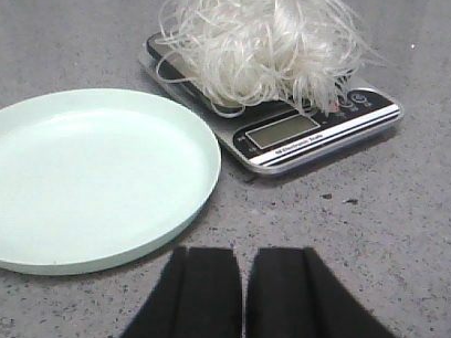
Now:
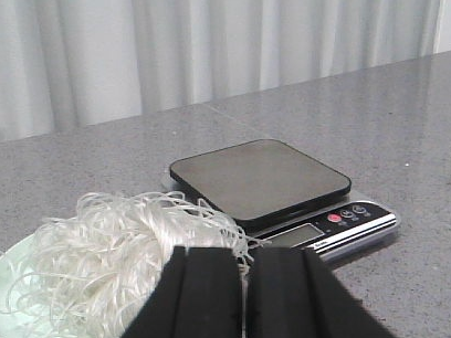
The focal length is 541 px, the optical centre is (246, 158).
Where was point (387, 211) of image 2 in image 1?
[390, 101]
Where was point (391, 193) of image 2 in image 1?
[394, 79]
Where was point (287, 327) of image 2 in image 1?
on the gripper
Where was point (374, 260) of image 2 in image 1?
[371, 155]
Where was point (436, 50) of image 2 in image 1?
out of view
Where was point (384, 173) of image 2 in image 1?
[386, 56]
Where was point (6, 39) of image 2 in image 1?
out of view
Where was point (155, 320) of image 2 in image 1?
on the gripper
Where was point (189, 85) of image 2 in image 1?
out of view
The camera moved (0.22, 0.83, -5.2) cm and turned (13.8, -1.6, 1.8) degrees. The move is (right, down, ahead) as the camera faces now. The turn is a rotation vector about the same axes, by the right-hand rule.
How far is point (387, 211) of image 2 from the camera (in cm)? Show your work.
Match in image 1: (390, 101)
Lens distortion: small
With the camera's turn undone = (390, 101) rotated by (-13.8, 1.6, -1.8) degrees = (407, 227)
Shift in x = 407 − 387 = 20 px
Pixels from centre = 407 − 246 = 161 px
Depth = (focal length × move right − pixels from centre × move ahead) ÷ shift = (541 × 0.22 − 161 × (-5.2)) ÷ 20 = (119.02 − (-837.2)) ÷ 20 = 956.22 ÷ 20 = 47.8 cm
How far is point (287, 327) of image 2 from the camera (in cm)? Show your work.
Match in image 1: it moves with the camera, so can't triangulate
Estimated depth ≈ 9.0 cm
